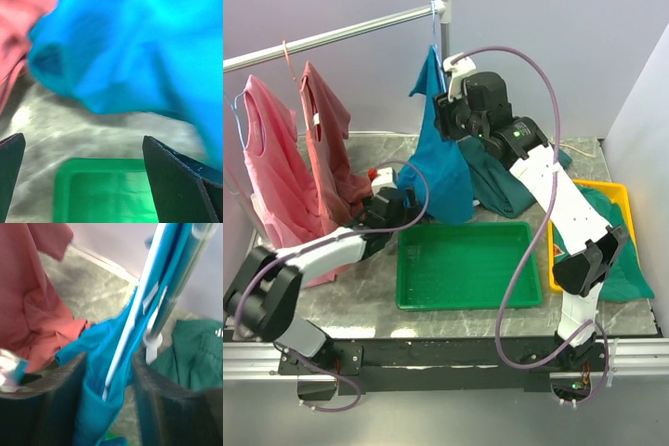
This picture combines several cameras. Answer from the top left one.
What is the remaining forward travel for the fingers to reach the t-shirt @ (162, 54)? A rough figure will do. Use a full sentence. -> The forward distance from the fingertips along the approach axis to the t-shirt @ (162, 54) is 5 cm.
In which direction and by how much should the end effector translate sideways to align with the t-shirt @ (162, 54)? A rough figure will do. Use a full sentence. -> The TCP must translate sideways to align with the t-shirt @ (162, 54), by 6 cm right.
